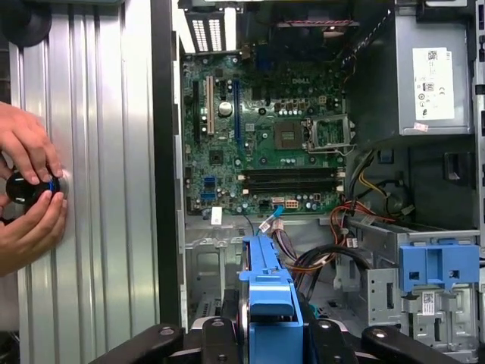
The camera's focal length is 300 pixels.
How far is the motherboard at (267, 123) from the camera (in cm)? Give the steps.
Real size ≈ 21.9 cm
Edge pixels: (267, 70), (267, 213)
Size in pixels = 213 - 70 = 143 px
Depth = focal length · real size / size in pixels = 300 · 21.9 / 143 = 45.9 cm
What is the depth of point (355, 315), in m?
0.434
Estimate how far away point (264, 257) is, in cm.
18.0
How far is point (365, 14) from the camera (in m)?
0.330
